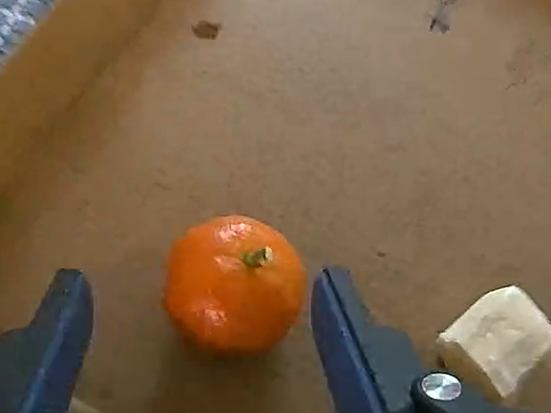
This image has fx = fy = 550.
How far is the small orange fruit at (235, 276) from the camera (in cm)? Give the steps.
Actual size ≈ 3.5 cm
Edge pixels: (225, 354), (244, 216)
Size in pixels = √((244 - 225)² + (354 - 216)²) = 139 px
Distance from the camera = focal length · actual size / size in pixels = 550 · 3.5 / 139 = 13.8 cm
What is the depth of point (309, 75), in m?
0.19
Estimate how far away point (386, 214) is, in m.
0.17
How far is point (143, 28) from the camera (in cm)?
20.4
